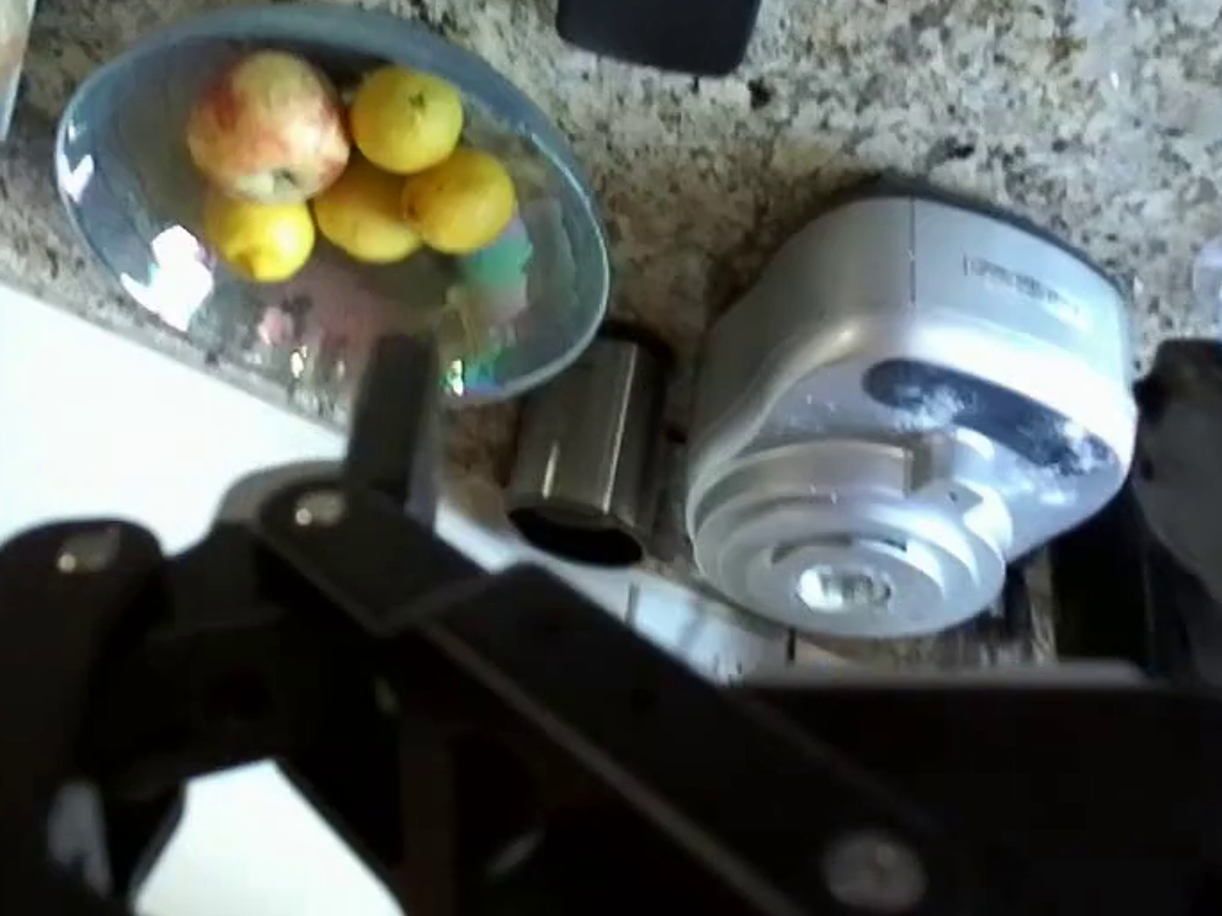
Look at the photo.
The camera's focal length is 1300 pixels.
Q: What would you say the width of the fruit bowl is?
(1) 29 centimeters
(2) 18 centimeters
(3) 11 centimeters
(4) 7 centimeters
A: (1) 29 centimeters
Q: Estimate the camera's range to the fruit bowl.
(1) 125 centimeters
(2) 74 centimeters
(3) 26 centimeters
(4) 44 centimeters
A: (2) 74 centimeters
